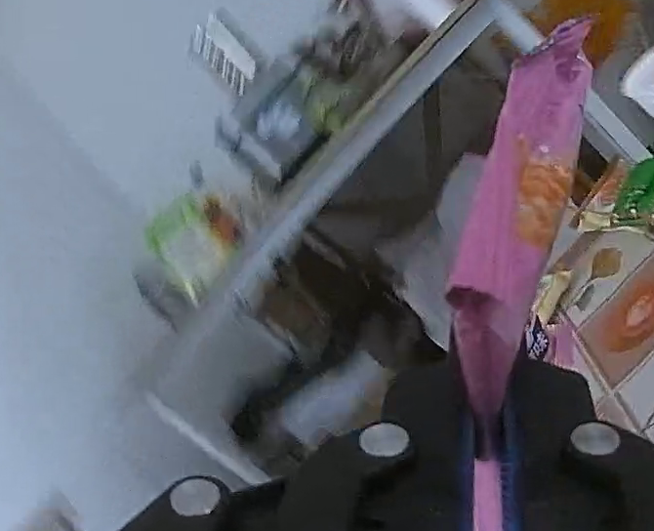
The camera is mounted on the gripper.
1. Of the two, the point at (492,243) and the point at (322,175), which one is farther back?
point at (322,175)
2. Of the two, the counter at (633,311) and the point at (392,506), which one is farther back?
counter at (633,311)
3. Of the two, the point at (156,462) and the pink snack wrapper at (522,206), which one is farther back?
point at (156,462)
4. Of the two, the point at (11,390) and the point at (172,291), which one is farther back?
point at (11,390)
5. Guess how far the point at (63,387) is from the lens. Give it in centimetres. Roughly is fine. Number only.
181
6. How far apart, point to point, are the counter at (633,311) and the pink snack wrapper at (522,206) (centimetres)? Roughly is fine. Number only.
32
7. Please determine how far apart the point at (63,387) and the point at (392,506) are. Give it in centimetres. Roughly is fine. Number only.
198
